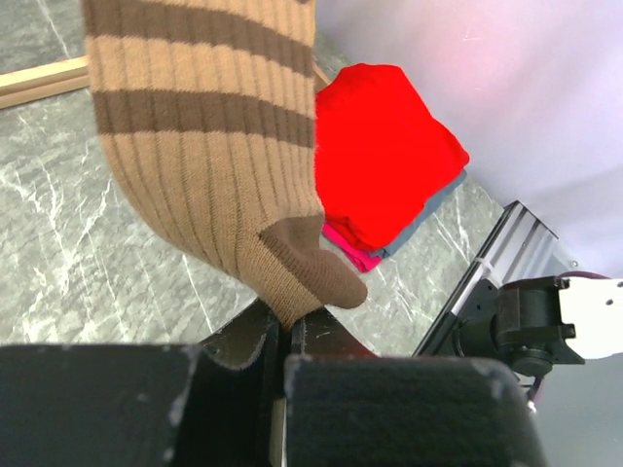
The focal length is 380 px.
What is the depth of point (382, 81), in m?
0.555
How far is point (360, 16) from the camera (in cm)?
60.7
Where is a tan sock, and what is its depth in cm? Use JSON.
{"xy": [201, 83], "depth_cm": 9.4}
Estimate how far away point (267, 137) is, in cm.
10.4
